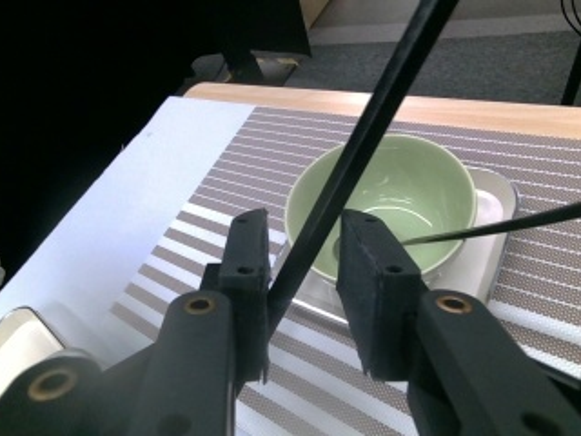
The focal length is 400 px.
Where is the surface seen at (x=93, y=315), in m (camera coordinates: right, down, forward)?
(-0.193, 0.095, 0.373)

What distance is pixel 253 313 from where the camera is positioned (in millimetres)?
78

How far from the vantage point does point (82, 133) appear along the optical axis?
4.072 ft

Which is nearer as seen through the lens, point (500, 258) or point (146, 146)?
point (500, 258)

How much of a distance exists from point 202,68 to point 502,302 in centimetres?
168.4

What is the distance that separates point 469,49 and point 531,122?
122.0 cm

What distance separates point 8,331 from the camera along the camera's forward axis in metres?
0.38

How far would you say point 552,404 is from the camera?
51 mm

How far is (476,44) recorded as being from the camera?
140.0cm

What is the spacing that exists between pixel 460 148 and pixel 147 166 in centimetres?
35.4

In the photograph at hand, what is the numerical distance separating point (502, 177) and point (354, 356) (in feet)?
0.55

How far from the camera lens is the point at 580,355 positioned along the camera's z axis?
234 mm

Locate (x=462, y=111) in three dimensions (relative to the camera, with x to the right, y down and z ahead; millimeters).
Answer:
(168, -104, 395)

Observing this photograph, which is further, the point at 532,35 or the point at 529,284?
the point at 532,35

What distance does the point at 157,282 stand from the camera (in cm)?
37.0

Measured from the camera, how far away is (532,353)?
242mm

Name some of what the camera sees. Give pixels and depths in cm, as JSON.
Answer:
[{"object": "green bowl", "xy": [380, 198], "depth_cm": 31.0}, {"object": "dark utensil", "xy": [521, 222], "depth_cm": 19.4}, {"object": "chopstick", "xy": [358, 155], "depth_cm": 8.2}]

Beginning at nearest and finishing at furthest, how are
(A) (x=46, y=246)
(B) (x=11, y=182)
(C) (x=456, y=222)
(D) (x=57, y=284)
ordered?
(C) (x=456, y=222) → (D) (x=57, y=284) → (A) (x=46, y=246) → (B) (x=11, y=182)
